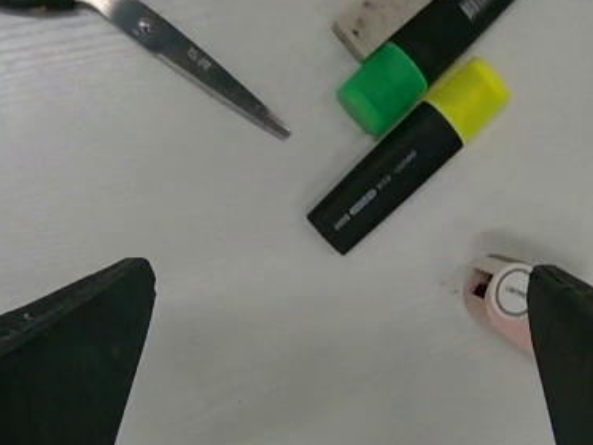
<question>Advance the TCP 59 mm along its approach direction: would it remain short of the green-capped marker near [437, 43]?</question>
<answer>yep</answer>
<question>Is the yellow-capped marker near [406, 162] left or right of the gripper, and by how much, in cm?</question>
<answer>right by 2.5 cm</answer>
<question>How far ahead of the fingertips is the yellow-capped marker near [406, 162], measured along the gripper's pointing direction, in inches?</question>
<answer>3.9 in</answer>
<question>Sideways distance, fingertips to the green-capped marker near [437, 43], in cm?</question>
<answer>right by 3.9 cm</answer>
